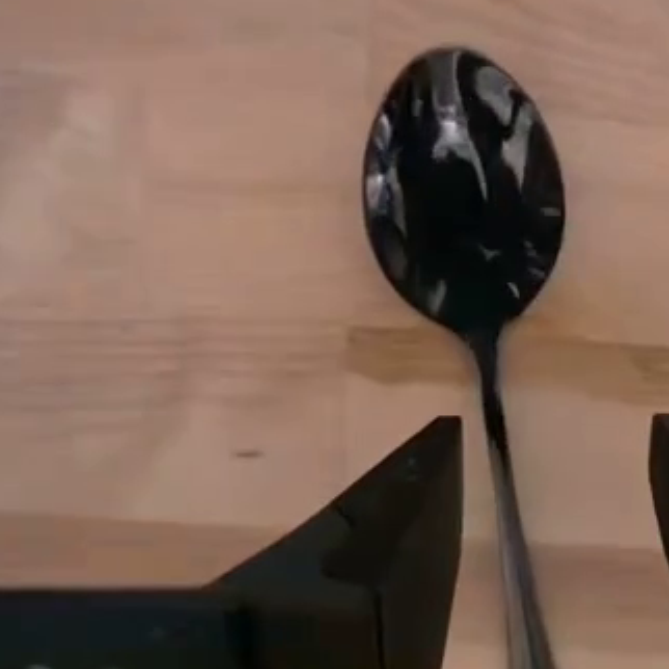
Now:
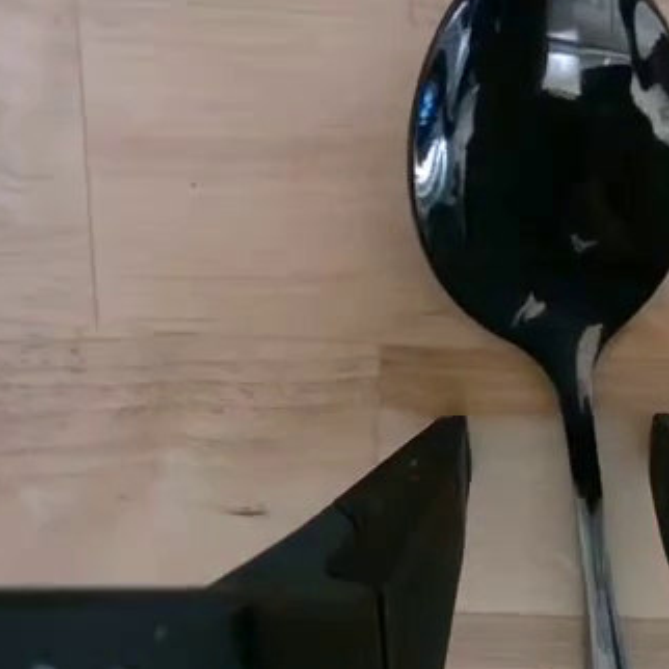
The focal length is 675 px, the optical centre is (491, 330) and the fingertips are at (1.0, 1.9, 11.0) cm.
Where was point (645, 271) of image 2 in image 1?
[532, 276]
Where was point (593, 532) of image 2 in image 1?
[505, 477]
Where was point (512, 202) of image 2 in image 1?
[436, 221]
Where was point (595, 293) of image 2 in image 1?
[499, 292]
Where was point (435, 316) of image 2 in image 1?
[386, 305]
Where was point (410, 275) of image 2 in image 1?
[367, 275]
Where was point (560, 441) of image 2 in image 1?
[478, 401]
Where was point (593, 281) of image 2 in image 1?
[497, 283]
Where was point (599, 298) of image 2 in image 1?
[502, 294]
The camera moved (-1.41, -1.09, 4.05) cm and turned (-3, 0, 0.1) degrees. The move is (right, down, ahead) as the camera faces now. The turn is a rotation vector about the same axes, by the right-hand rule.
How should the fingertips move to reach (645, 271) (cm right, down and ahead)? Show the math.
Same point in image 1: (532, 276)
Lens distortion: small
Without the rotation = (532, 276) rotated by (3, 0, -0.1) degrees = (532, 240)
Disparity in x = 532 - 645 = -113 px
Pixels from centre = 532 - 491 = 41 px
Depth = (focal length * move right - pixels from centre * move ahead) / disparity = (675 * (-1.41) - 41 * 4.05) / (-113) = (-951.75 - 166.05) / (-113) = -1117.8 / (-113) = 9.9 cm
Right of the camera = (x - centre x) * depth / focal length = (645 - 491) * 9.9 / 675 = 2.3 cm
Down from the camera = (y - centre y) * depth / focal length = (271 - 330) * 9.9 / 675 = -0.9 cm
From the fingertips = (right, down, depth) - fingertips = (2.3, -0.9, 9.9) - (1.0, 1.9, 11.0) = (1.3, -2.8, -1.1) cm
Between the fingers? no
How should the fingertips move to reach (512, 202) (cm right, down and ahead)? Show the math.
Same point in image 1: (436, 221)
Lens distortion: small
Without the rotation = (436, 221) rotated by (3, 0, -0.1) degrees = (435, 184)
Disparity in x = 435 - 512 = -77 px
Pixels from centre = 435 - 491 = -56 px
Depth = (focal length * move right - pixels from centre * move ahead) / disparity = (675 * (-1.41) - (-56) * 4.05) / (-77) = (-951.75 - (-226.8)) / (-77) = -724.95 / (-77) = 9.4 cm
Right of the camera = (x - centre x) * depth / focal length = (512 - 491) * 9.4 / 675 = 0.3 cm
Down from the camera = (y - centre y) * depth / focal length = (202 - 330) * 9.4 / 675 = -1.8 cm
From the fingertips = (right, down, depth) - fingertips = (0.3, -1.8, 9.4) - (1.0, 1.9, 11.0) = (-0.7, -3.7, -1.6) cm
Between the fingers? no
